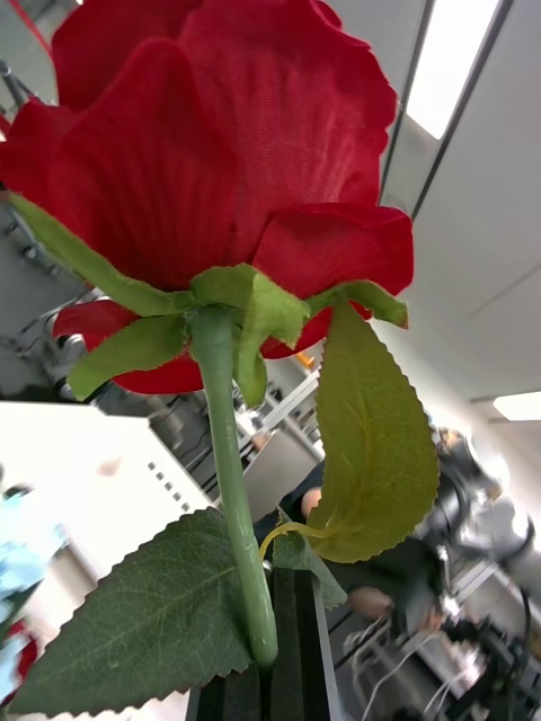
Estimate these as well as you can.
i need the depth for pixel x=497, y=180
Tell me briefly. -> The estimated depth of pixel x=497, y=180 from the camera is 8.4 ft.
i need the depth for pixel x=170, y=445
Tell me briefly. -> The estimated depth of pixel x=170, y=445 from the camera is 12.6 ft.
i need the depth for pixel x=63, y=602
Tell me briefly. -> The estimated depth of pixel x=63, y=602 from the camera is 1.7 ft.
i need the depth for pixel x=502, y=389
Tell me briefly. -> The estimated depth of pixel x=502, y=389 from the camera is 15.6 ft.
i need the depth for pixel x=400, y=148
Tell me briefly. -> The estimated depth of pixel x=400, y=148 from the camera is 10.0 ft.
